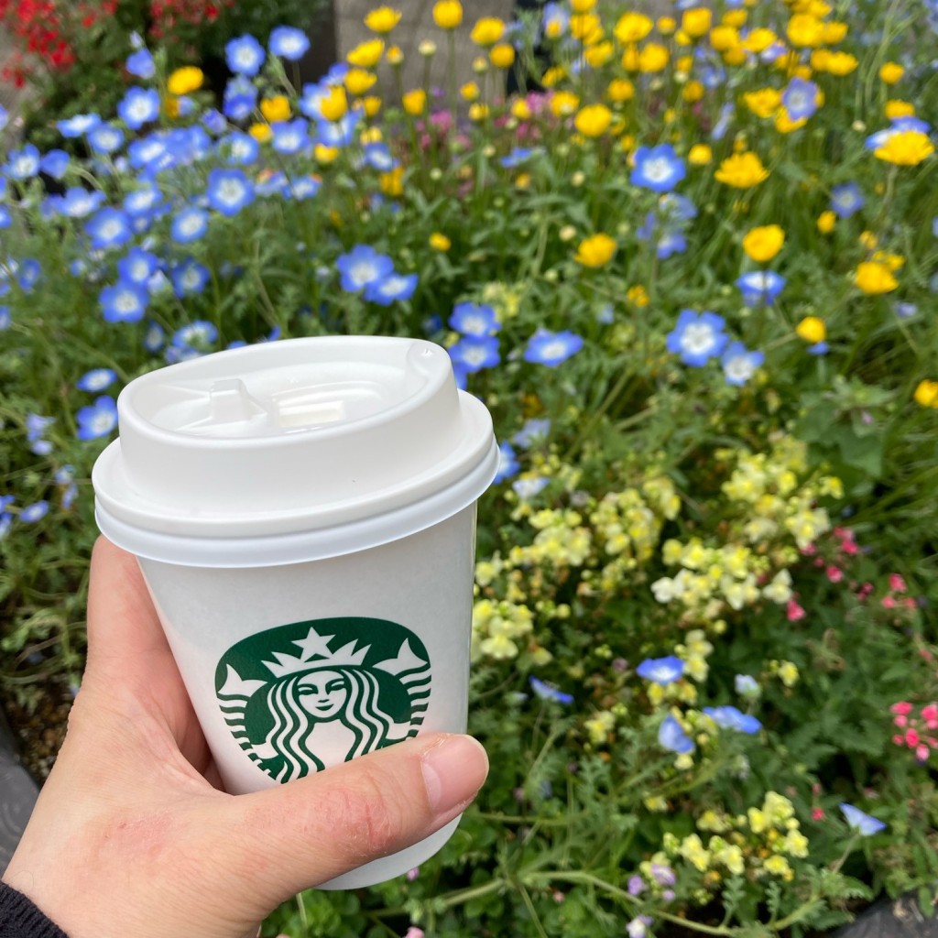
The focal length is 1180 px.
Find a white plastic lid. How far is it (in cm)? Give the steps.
Pixel: (291, 452)
Opposite edges: (92, 479), (489, 420)
Size in pixels = √((489 − 92)² + (479 − 420)²) = 401 px
Physical size ≈ 8.4 cm
Depth = focal length × physical size ÷ size in pixels = 1180 × 8.4 ÷ 401 = 24.7 cm
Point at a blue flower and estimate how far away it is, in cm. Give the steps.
Pixel: (697, 337)
Opposite edges: (669, 351), (725, 323)
Size in pixels = √((725 − 669)² + (351 − 323)²) = 63 px
Physical size ≈ 2.3 cm
Depth = focal length × physical size ÷ size in pixels = 1180 × 2.3 ÷ 63 = 43.1 cm
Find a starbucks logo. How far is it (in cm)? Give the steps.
Pixel: (321, 692)
Opposite edges: (223, 712), (429, 670)
Size in pixels = √((429 − 223)² + (712 − 670)²) = 210 px
Physical size ≈ 4.8 cm
Depth = focal length × physical size ÷ size in pixels = 1180 × 4.8 ÷ 210 = 27.0 cm
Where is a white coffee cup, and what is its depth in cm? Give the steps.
Pixel: (306, 547)
Opposite edges: (272, 344), (365, 885)
Size in pixels = √((365 − 272)² + (885 − 344)²) = 549 px
Physical size ≈ 12.0 cm
Depth = focal length × physical size ÷ size in pixels = 1180 × 12.0 ÷ 549 = 25.8 cm
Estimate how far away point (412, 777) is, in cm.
27.1
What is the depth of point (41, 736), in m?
0.446
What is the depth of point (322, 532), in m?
0.239
